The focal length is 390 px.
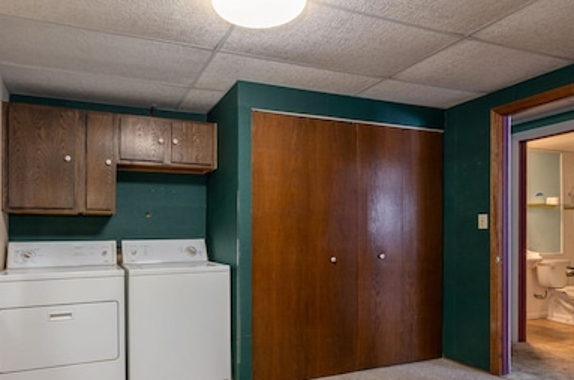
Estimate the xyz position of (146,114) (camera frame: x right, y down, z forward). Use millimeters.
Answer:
(-1233, -636, 3389)

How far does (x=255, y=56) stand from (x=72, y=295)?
6.18ft

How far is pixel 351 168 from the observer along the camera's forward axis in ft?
10.7

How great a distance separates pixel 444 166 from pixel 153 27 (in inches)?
107

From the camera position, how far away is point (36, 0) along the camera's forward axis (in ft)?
6.01

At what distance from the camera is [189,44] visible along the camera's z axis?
92.3 inches

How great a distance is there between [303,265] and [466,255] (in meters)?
1.44

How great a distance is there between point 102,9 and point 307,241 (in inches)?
77.1

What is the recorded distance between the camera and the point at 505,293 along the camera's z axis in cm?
320

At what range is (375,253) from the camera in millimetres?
3293

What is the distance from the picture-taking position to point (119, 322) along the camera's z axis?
238cm

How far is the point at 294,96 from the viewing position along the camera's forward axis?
312 centimetres

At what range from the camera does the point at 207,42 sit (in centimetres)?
234

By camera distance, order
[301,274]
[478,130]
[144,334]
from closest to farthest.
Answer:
[144,334] → [301,274] → [478,130]

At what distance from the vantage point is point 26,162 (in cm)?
256

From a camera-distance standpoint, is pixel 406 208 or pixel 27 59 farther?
pixel 406 208

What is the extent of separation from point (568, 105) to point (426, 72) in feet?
4.52

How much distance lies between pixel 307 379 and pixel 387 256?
1201 mm

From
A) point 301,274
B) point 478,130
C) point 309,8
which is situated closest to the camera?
point 309,8

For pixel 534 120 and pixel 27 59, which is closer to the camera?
pixel 27 59

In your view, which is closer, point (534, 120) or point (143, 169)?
point (143, 169)

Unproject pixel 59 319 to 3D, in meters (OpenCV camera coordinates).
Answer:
(-1.41, 0.80, 2.20)

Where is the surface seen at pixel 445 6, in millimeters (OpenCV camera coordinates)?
(744, -861, 2132)
